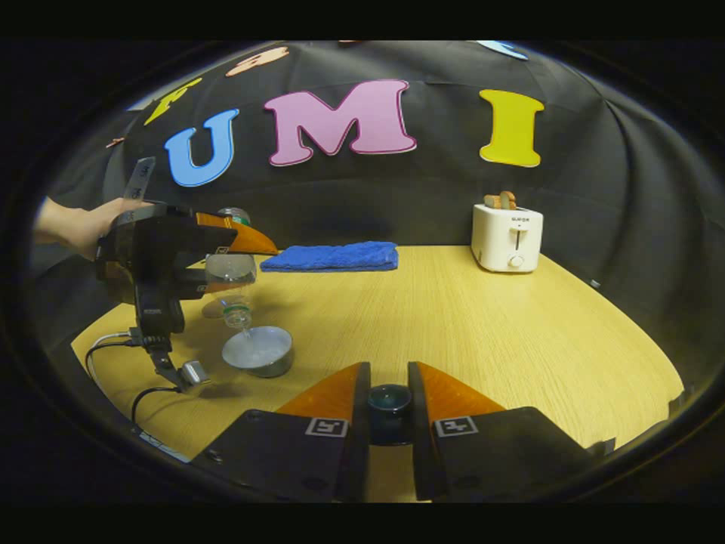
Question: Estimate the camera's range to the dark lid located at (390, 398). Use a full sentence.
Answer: From the viewpoint of this photo, the dark lid located at (390, 398) is 0.100m away.

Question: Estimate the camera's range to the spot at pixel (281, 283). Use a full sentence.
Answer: From the viewpoint of this photo, the spot at pixel (281, 283) is 0.548m away.

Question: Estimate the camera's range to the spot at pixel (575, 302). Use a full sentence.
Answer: From the viewpoint of this photo, the spot at pixel (575, 302) is 0.319m away.

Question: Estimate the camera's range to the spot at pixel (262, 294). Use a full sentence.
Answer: From the viewpoint of this photo, the spot at pixel (262, 294) is 0.501m away.

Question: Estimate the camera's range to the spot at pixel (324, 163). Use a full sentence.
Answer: From the viewpoint of this photo, the spot at pixel (324, 163) is 0.582m away.

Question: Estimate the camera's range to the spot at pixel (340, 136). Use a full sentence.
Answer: From the viewpoint of this photo, the spot at pixel (340, 136) is 0.526m away.

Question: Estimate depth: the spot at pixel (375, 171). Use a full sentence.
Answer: The range from the camera to the spot at pixel (375, 171) is 0.583m.

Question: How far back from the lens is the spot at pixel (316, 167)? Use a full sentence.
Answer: The distance from the camera to the spot at pixel (316, 167) is 0.591m.

